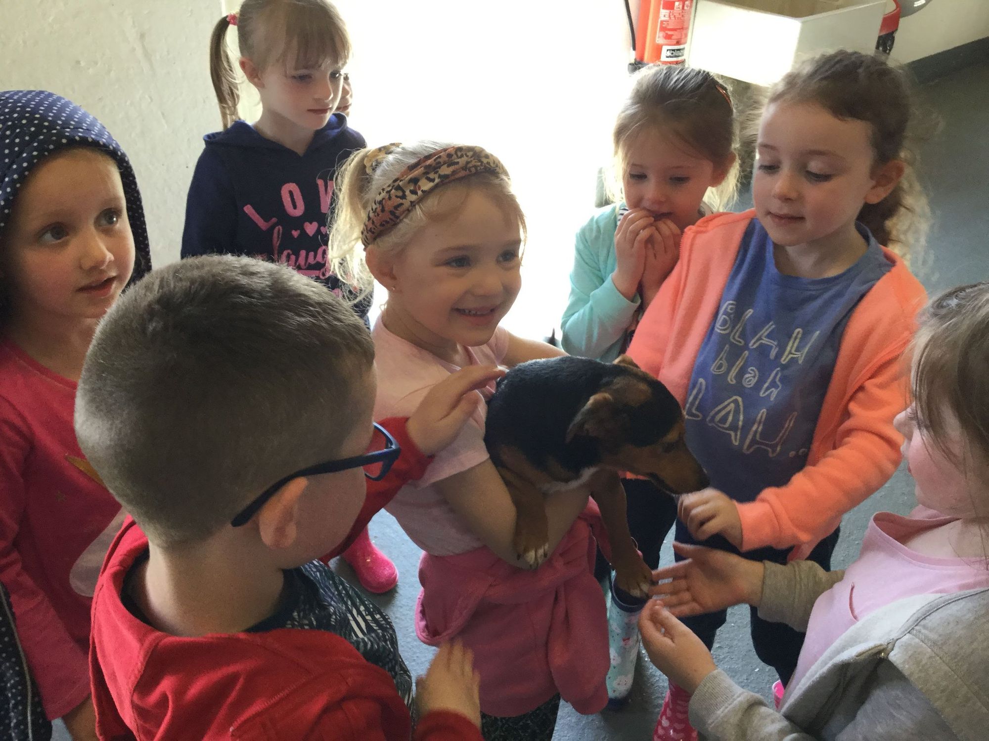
depth reading for the young girl at (641,262) ... 104.0 cm
the blue t-shirt with white lettering at (769,364) to the patterned rain boot at (622,644) dist ... 40.8 cm
farthest of the pink rubber boot at (371,565) and the navy eyeglasses at (365,461) ... The pink rubber boot
